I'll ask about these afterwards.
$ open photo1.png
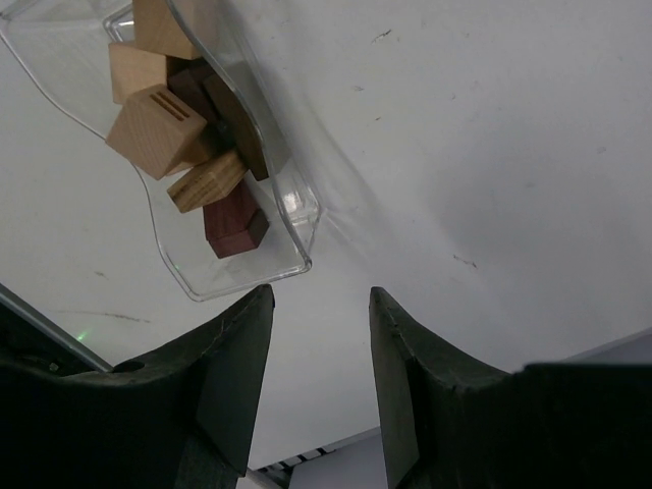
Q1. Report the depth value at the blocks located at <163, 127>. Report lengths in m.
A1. The blocks located at <163, 127> sits about 0.185 m away.

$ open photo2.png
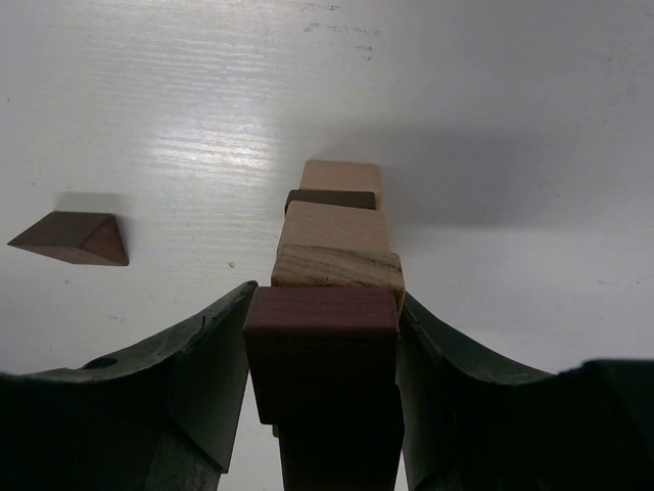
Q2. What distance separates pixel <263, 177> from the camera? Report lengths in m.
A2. 0.170 m or so.

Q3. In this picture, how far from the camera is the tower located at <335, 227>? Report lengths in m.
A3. Somewhere near 0.112 m.

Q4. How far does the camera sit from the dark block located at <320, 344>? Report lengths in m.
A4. I'd estimate 0.078 m.

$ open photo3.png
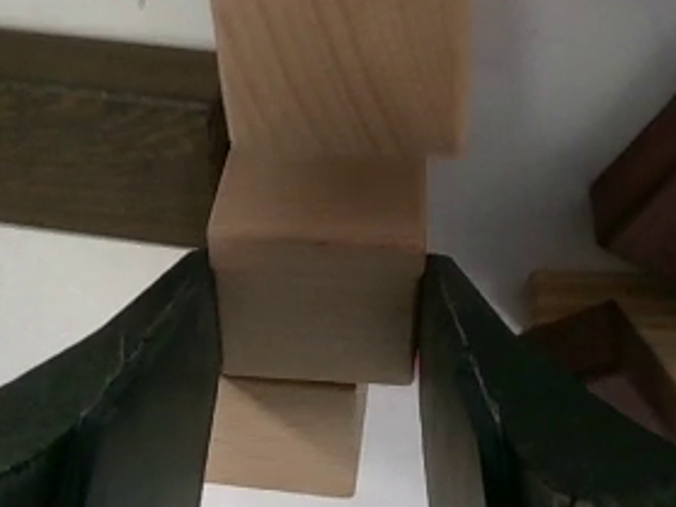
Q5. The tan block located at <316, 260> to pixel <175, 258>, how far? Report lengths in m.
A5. roughly 0.059 m

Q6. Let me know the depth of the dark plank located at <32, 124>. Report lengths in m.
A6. The depth is 0.142 m.

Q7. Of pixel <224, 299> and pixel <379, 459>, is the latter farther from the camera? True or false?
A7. true

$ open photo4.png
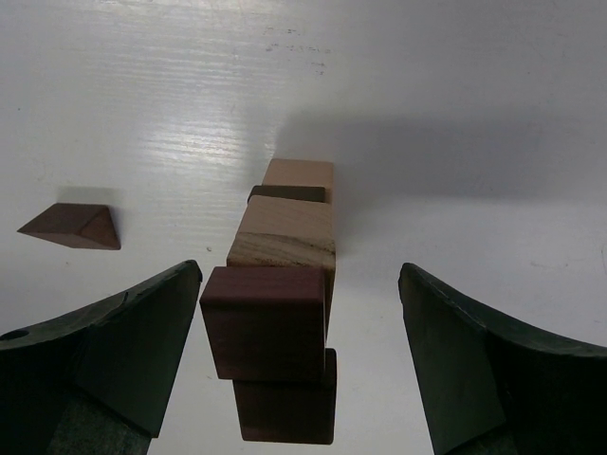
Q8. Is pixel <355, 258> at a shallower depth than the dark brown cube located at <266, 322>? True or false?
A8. false

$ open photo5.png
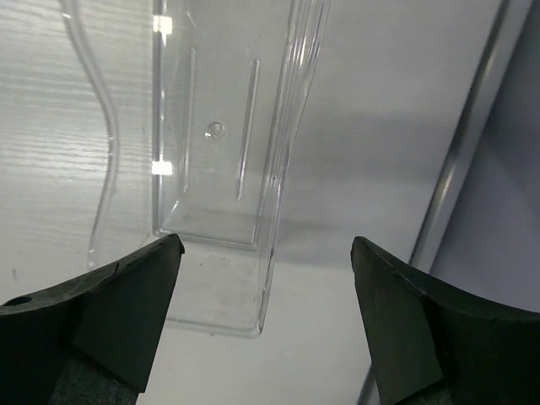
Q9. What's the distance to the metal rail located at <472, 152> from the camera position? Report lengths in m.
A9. It's about 0.181 m away.

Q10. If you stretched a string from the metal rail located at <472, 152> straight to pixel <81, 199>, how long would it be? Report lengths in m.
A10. My estimate is 0.229 m.

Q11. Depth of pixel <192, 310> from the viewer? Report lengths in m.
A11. That's 0.240 m.

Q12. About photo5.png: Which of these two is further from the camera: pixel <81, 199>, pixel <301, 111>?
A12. Pixel <81, 199> is the farther one.

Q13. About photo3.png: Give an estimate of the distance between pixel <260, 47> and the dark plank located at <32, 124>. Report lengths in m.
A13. About 0.049 m apart.

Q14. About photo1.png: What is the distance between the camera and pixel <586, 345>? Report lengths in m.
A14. 0.297 m or so.

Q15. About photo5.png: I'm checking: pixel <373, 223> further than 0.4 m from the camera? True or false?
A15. false

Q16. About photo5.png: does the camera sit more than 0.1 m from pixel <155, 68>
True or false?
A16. true

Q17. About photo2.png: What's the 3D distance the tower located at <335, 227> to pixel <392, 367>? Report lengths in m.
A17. ~0.044 m

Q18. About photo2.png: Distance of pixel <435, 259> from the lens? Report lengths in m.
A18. Roughly 0.188 m.

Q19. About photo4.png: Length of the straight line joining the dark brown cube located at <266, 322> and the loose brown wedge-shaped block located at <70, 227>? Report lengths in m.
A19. Around 0.138 m, point to point.

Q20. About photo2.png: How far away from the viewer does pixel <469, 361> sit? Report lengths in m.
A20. Somewhere near 0.079 m.

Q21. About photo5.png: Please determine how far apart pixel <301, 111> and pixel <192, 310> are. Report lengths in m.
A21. Approximately 0.161 m.

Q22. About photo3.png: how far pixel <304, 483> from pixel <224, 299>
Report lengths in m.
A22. I'd say 0.040 m.

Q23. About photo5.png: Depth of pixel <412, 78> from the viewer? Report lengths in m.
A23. 0.163 m from the camera.

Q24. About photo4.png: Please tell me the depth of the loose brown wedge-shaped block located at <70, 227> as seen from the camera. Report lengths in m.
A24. That's 0.178 m.

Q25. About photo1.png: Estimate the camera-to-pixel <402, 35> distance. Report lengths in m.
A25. I'd estimate 0.205 m.

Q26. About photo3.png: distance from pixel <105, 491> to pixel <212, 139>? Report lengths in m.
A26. About 0.068 m.

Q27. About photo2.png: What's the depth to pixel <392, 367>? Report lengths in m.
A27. It's 0.082 m away.

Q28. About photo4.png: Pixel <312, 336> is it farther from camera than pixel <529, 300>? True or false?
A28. false

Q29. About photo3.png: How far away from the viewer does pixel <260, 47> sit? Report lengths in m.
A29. The camera is 0.110 m from pixel <260, 47>.

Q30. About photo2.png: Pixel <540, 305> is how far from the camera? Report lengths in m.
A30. About 0.201 m from the camera.

